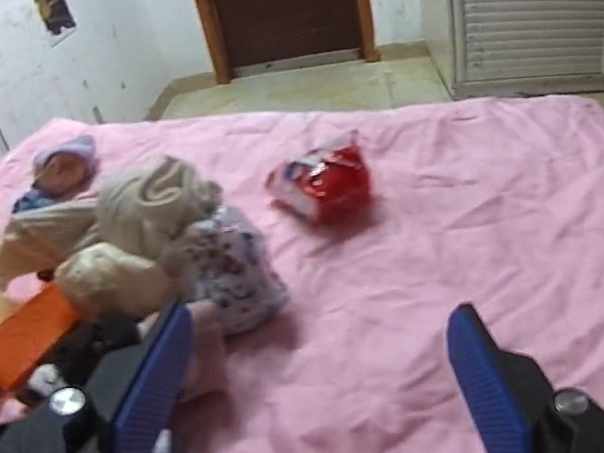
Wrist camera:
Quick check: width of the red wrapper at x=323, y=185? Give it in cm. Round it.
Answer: 6
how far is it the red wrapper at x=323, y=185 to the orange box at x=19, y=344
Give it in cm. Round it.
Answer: 17
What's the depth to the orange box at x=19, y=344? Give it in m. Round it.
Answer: 0.16
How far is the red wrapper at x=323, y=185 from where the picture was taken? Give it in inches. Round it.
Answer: 10
